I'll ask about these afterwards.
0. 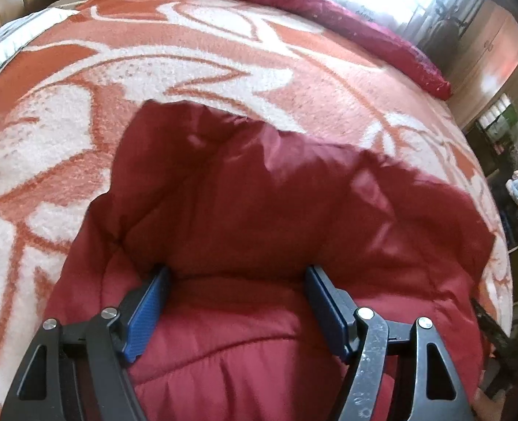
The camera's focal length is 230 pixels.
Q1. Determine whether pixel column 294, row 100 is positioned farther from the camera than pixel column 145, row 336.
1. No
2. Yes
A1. 2. Yes

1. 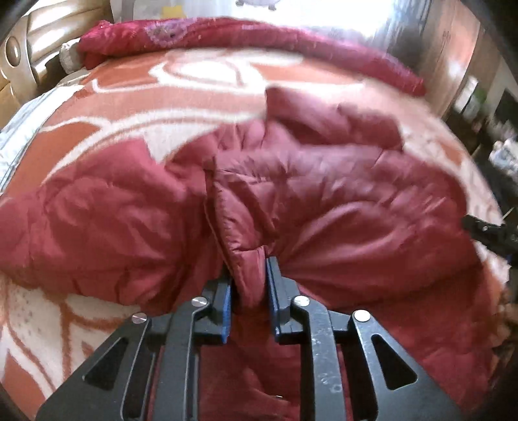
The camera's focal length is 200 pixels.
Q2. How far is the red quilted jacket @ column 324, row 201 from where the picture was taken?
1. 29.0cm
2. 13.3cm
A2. 2. 13.3cm

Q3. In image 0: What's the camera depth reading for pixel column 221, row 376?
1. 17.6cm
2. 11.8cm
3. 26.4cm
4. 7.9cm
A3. 4. 7.9cm

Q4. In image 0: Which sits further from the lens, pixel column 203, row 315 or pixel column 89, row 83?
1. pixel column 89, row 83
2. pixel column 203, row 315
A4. 1. pixel column 89, row 83

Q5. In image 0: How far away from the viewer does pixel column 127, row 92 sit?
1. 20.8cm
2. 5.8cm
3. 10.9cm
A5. 1. 20.8cm

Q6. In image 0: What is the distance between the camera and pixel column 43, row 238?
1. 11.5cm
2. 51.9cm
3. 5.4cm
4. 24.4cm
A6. 1. 11.5cm

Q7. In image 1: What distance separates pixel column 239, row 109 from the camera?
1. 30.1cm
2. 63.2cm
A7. 1. 30.1cm

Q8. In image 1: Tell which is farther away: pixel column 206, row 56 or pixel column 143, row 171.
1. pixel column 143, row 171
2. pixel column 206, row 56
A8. 2. pixel column 206, row 56

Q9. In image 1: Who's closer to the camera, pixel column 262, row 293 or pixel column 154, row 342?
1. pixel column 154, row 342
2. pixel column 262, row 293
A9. 1. pixel column 154, row 342

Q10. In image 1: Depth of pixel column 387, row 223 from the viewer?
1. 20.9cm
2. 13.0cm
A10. 2. 13.0cm

